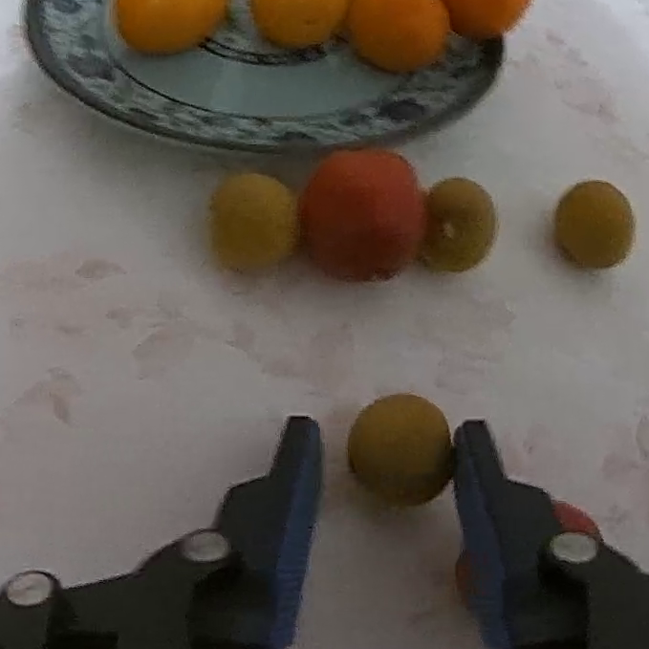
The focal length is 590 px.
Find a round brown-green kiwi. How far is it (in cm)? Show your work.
Location: (401, 446)
Edge pixels: (395, 393), (404, 508)
Apparent size = √((404 − 395)² + (508 − 393)²) = 115 px
Actual size ≈ 2.4 cm
Depth = focal length × actual size ÷ apparent size = 590 × 2.4 ÷ 115 = 12.3 cm
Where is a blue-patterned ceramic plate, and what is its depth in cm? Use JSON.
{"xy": [251, 110], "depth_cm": 17.0}
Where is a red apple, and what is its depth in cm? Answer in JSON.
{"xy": [363, 215], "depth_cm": 13.5}
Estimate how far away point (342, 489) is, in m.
0.127
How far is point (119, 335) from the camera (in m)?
0.130
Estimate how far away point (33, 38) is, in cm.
14.6
